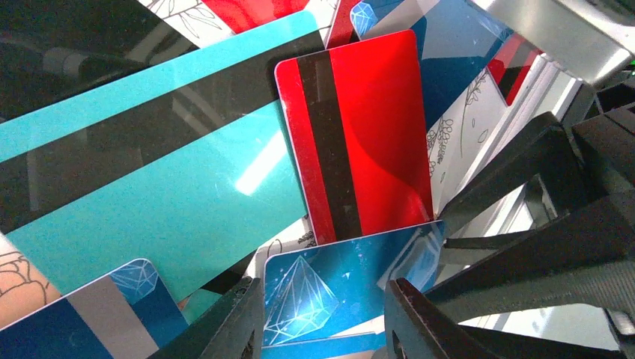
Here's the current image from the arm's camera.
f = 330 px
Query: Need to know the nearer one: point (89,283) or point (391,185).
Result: Point (89,283).
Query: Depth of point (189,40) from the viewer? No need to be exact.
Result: 0.08 m.
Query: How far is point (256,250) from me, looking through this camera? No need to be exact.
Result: 0.10 m.
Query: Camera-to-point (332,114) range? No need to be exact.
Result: 0.10 m.
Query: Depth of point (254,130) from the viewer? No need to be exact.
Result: 0.09 m.
